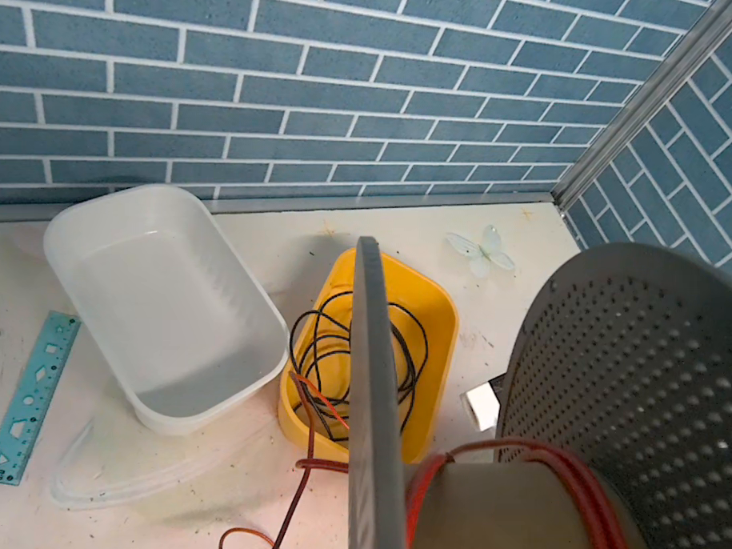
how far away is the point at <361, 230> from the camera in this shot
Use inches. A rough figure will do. I'd say 30 inches.
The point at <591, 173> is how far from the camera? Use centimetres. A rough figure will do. Somewhere near 96 centimetres.
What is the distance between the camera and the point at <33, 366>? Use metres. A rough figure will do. Approximately 0.51 metres.
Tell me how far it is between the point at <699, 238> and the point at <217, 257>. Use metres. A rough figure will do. It's about 0.71 metres.
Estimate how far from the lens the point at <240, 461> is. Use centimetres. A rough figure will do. Somewhere near 53 centimetres.
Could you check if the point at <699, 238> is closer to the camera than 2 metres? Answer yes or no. Yes
